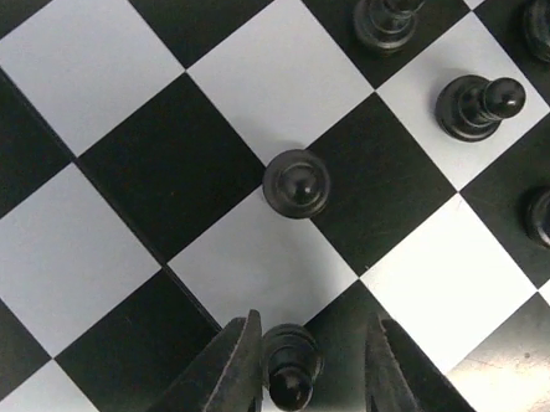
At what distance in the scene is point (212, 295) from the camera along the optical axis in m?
0.115

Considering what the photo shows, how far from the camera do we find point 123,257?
114mm

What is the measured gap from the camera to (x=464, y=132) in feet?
0.354

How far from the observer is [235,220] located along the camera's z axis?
0.114 meters

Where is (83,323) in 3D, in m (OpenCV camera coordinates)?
(-0.043, 0.026, 0.115)

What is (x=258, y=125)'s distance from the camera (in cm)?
11.3

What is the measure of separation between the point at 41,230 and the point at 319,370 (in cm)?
7.1

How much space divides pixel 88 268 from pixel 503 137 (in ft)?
0.335

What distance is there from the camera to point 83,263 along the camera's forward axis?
0.375 feet

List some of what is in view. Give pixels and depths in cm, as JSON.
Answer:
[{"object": "black pawn", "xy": [289, 365], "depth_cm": 10.6}]

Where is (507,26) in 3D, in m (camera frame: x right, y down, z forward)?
(0.057, -0.044, 0.112)

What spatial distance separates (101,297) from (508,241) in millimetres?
97

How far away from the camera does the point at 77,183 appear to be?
11.4 centimetres

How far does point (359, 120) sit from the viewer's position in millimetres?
113

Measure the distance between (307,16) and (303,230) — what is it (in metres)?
0.050
